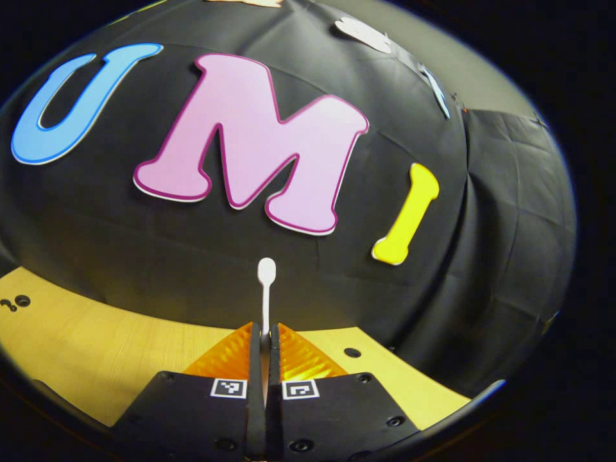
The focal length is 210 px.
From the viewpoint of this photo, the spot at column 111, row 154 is 0.183 meters away.
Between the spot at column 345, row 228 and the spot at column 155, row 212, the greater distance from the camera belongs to the spot at column 345, row 228.
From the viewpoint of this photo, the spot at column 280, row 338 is 0.113 meters away.
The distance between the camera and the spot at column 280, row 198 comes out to 0.340 meters.
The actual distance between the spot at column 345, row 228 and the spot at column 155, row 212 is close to 0.359 meters.
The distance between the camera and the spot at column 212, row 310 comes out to 0.371 meters.
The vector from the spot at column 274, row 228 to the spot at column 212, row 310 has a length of 0.243 meters.
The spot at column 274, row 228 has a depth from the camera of 0.359 meters.
